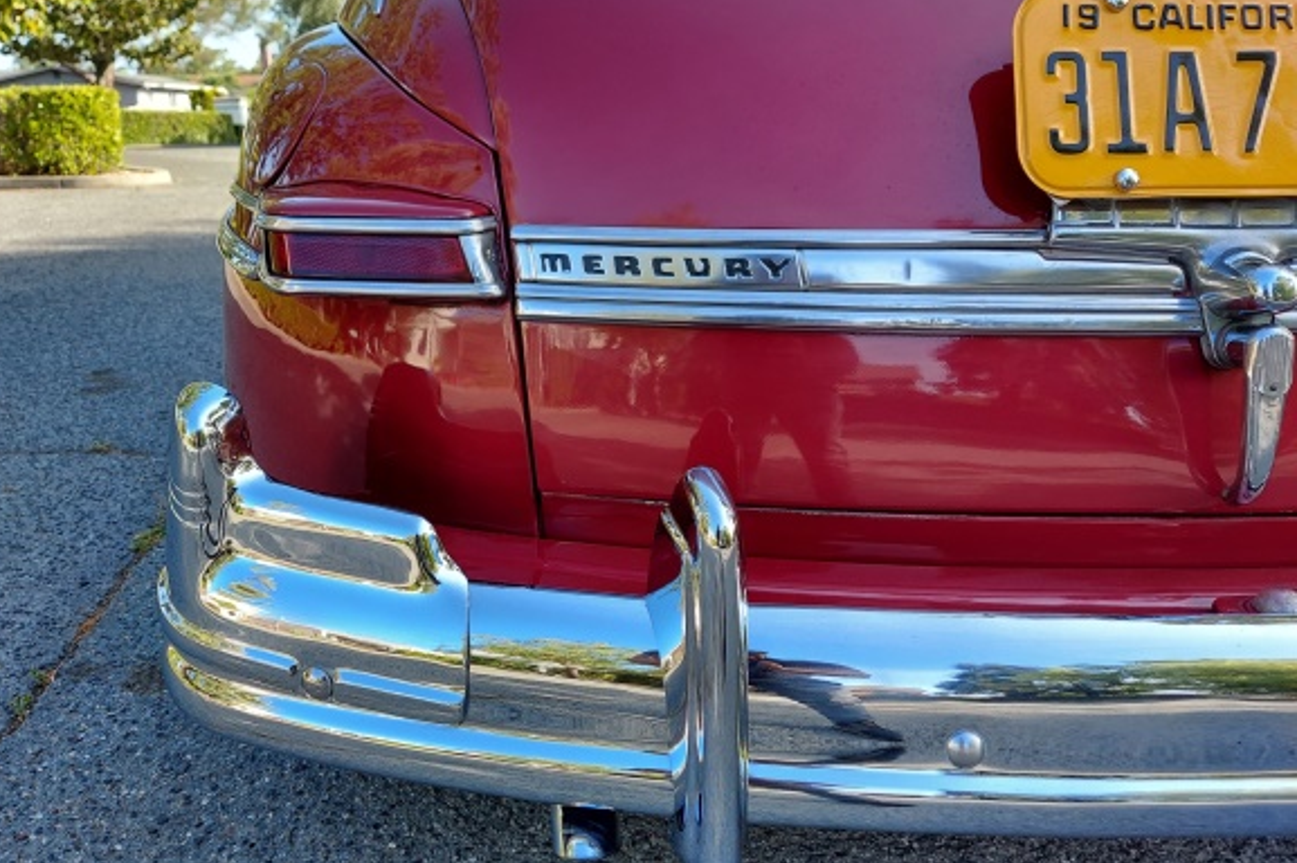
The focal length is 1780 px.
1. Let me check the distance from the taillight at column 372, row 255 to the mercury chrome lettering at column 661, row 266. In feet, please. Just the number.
0.7
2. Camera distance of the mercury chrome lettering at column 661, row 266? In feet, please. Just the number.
4.4
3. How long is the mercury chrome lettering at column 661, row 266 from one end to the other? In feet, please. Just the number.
0.7
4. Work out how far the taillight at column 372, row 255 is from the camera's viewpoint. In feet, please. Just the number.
4.5
